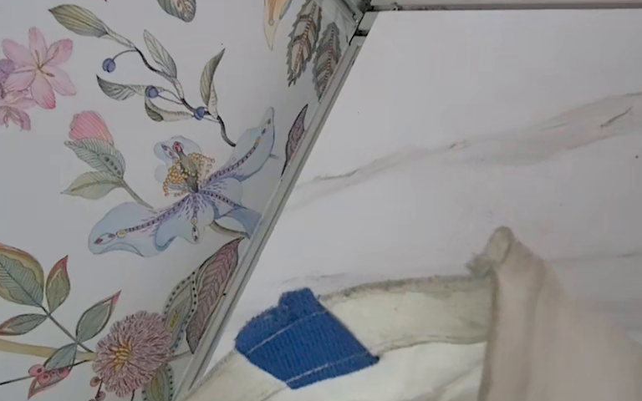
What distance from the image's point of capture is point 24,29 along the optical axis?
444 mm

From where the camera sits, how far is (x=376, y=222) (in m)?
0.484

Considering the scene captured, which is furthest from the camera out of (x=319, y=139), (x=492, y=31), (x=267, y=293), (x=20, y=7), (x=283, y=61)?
(x=283, y=61)

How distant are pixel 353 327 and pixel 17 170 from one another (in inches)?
15.66

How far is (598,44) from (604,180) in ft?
0.342

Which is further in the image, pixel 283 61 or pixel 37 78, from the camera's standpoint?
pixel 283 61

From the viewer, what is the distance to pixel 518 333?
0.468ft

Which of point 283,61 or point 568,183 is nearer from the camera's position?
point 568,183

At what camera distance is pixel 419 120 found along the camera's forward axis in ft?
1.639

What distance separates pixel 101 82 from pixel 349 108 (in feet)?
0.772

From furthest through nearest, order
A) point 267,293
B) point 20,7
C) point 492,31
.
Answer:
1. point 267,293
2. point 492,31
3. point 20,7

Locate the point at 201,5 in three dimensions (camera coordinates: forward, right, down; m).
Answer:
(0.542, -0.117, -0.175)

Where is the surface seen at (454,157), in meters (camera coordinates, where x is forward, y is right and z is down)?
(0.463, 0.106, -0.032)

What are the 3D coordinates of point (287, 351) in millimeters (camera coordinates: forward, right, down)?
(193, -12, 49)

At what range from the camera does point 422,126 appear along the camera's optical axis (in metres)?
0.496

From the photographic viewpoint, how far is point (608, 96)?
404 mm

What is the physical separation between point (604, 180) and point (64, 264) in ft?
1.479

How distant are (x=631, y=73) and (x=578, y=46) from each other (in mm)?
47

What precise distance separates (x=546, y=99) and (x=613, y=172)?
0.254 ft

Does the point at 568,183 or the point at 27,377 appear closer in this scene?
the point at 568,183

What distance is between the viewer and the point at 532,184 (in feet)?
1.351

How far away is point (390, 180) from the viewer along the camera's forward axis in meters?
0.493

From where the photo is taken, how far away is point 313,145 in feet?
1.950
